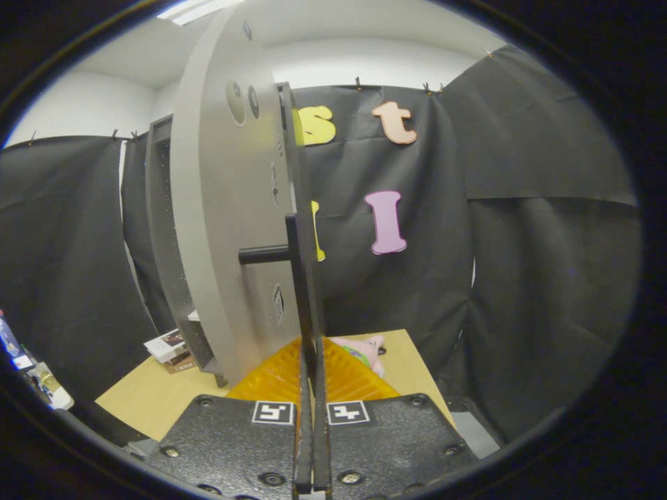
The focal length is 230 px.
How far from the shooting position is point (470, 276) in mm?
931

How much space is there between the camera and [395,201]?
2.927 ft

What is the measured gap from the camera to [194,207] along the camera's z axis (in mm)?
79

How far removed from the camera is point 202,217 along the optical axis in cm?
8.0

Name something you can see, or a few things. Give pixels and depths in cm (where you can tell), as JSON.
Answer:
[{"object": "grey shoe cabinet door", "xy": [224, 208]}, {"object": "wooden table", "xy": [148, 396], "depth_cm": 41.8}, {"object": "pink shoe", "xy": [369, 348], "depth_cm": 65.7}]

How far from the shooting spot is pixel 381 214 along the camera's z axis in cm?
90.0

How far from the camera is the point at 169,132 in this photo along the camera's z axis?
39.4cm

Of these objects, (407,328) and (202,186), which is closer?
(202,186)

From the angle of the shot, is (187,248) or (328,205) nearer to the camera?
(187,248)

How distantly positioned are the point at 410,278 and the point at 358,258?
26.1 centimetres

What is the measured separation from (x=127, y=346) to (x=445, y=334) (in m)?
1.70

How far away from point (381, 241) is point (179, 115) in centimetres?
89.0

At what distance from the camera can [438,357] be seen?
1053 mm

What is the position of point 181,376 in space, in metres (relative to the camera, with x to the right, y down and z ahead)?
(-0.567, 0.556, 0.595)

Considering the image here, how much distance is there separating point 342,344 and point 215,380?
45.6 cm

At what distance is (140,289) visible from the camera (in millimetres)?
907

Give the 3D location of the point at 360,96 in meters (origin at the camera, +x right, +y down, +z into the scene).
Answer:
(0.156, -0.827, 0.827)

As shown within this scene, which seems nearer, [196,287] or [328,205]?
[196,287]
